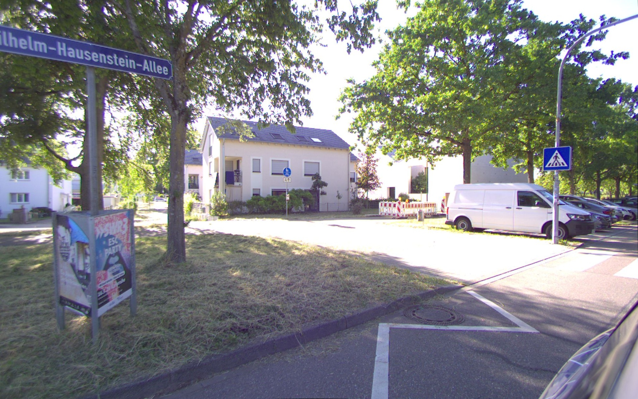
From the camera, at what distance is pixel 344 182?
37402 millimetres

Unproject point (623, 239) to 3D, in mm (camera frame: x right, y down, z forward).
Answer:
(11144, 1515, 11919)

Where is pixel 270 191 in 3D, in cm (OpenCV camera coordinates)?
(-444, -44, 3321)

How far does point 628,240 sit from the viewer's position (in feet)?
37.9

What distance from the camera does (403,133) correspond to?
16698 mm

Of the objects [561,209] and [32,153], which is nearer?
[561,209]

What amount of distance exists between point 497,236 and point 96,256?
12.2 metres

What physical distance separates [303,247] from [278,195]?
2269 cm

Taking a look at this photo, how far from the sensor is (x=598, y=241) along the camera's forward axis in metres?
11.5

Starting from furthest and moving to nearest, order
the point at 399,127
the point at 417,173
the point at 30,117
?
the point at 417,173, the point at 399,127, the point at 30,117

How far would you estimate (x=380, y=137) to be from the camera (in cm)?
2296

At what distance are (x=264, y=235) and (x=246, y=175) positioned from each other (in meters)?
21.0

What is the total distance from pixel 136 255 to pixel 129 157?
1538 centimetres

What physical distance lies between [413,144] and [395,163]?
32562 mm

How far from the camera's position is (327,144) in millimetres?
35928

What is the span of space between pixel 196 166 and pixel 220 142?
2647cm

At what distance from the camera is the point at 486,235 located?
12.4 m

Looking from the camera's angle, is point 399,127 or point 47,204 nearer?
point 399,127

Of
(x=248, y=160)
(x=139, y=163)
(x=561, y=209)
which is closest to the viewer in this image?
(x=561, y=209)

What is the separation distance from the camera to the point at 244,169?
105 ft

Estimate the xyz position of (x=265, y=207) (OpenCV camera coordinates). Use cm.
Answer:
(-450, 104, 2988)

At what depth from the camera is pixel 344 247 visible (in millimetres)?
9587

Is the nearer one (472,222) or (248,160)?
(472,222)
